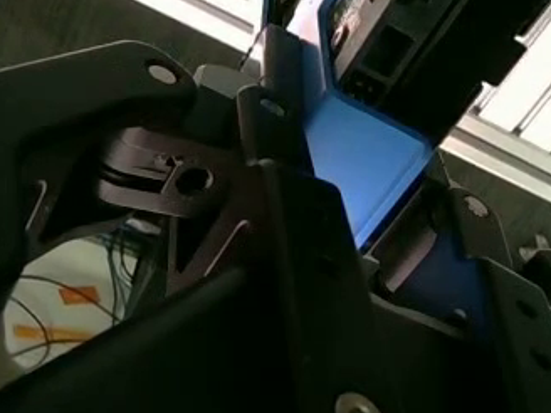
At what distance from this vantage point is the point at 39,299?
153.9cm

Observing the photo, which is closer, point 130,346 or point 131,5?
point 130,346

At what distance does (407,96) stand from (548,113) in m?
0.423

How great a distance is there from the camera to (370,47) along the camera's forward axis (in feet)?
0.412

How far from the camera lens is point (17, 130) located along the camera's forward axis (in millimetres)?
84

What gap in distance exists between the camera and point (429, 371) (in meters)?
0.087

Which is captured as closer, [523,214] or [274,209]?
[274,209]

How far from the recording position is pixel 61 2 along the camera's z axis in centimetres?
130.0

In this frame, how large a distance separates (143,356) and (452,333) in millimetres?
48

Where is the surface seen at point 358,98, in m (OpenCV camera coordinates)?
(0.017, -0.022, 0.131)

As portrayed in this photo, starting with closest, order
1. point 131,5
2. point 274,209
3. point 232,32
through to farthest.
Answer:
point 274,209 < point 232,32 < point 131,5

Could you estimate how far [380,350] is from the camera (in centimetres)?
7.8

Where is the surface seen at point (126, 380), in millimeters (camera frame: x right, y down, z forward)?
(-14, 17, 66)

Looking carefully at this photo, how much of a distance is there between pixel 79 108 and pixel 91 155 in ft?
0.034

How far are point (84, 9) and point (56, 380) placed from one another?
1358 mm

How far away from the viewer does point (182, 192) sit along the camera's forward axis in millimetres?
113

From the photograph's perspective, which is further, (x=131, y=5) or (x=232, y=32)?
(x=131, y=5)

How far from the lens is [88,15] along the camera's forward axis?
131.5cm

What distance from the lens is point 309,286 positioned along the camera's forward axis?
0.265 feet

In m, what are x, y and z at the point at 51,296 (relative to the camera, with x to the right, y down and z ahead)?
(-0.507, 0.201, 1.530)

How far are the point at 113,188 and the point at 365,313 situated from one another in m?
0.049

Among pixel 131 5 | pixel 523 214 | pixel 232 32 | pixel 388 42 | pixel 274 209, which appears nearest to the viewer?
pixel 274 209

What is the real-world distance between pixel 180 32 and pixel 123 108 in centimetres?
128.7
